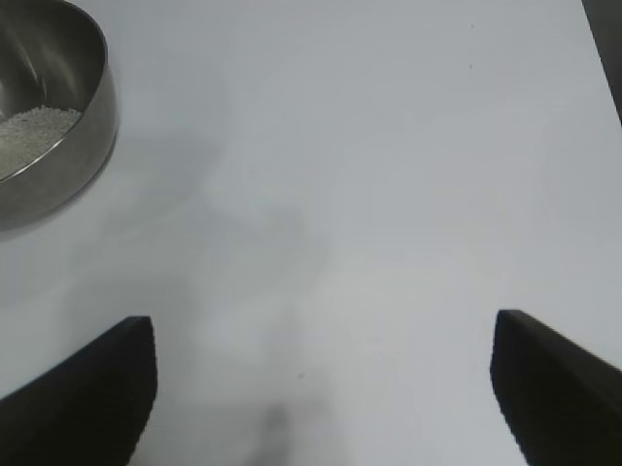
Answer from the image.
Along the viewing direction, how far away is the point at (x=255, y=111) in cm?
43.0 centimetres
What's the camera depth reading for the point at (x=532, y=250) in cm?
35.8 centimetres
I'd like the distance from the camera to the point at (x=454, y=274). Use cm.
34.9 centimetres
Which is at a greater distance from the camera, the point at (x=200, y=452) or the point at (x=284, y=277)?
the point at (x=284, y=277)
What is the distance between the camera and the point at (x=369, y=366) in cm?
31.6 centimetres
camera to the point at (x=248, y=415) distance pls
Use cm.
30.1 centimetres
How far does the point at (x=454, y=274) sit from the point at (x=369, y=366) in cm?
9.0 centimetres
